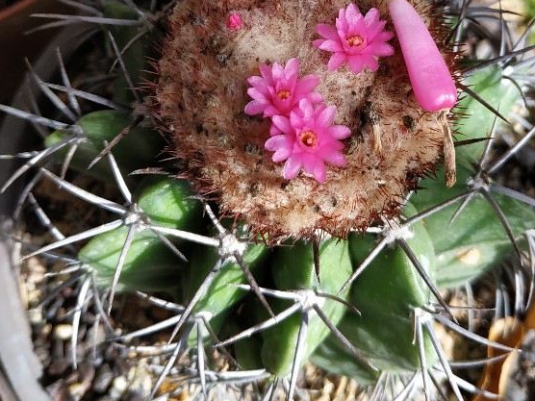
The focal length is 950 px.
- the elongated pink fruit located at (422, 59) depth (from camera) (m): 0.213
- required jaw opening for the green cactus body located at (288, 194) (m): 0.117
